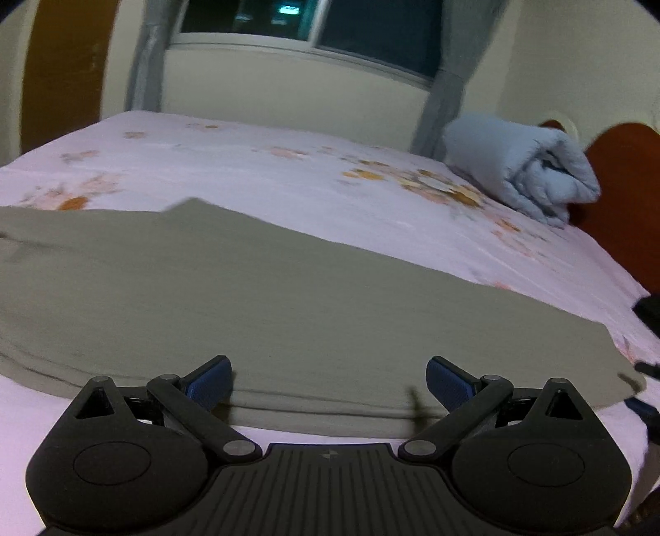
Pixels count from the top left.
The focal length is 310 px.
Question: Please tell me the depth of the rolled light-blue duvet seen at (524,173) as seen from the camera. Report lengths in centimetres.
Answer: 81.1cm

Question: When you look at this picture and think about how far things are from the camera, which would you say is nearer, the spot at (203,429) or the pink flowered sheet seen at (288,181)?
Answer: the spot at (203,429)

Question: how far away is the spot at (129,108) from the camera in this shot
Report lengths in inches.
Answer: 45.7in

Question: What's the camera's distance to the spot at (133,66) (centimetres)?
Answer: 104.3cm

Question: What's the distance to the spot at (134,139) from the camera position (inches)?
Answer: 24.7in

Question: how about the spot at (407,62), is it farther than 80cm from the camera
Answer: yep

